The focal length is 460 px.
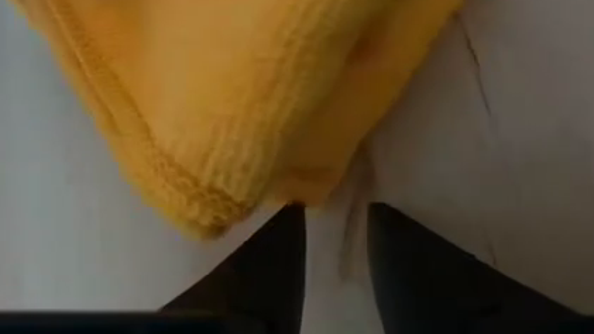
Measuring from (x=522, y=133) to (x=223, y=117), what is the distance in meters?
0.066

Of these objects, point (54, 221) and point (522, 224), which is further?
point (54, 221)

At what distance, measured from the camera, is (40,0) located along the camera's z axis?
131mm

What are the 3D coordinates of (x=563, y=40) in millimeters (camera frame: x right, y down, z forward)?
(58, -28, 98)

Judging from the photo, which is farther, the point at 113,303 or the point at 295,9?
the point at 113,303

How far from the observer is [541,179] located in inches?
3.85

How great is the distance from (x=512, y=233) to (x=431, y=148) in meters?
0.026

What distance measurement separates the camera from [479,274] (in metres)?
0.070

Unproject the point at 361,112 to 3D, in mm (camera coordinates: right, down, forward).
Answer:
(16, -14, 113)

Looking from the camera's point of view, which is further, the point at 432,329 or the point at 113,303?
the point at 113,303

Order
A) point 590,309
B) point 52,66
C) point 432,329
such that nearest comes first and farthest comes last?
1. point 432,329
2. point 590,309
3. point 52,66

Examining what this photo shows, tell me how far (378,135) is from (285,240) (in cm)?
4.4

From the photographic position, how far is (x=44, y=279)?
165mm

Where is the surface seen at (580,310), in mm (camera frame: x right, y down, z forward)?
(58, 29, 93)

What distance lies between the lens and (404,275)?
82 millimetres

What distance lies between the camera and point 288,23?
96 mm

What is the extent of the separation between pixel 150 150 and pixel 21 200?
9.7cm

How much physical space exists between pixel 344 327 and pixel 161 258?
6.2 centimetres

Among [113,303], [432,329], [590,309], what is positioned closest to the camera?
[432,329]

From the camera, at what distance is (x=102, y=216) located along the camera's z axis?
0.509 feet

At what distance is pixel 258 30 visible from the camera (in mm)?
98

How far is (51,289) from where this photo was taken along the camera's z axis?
0.536 ft

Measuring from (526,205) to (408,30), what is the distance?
48 millimetres
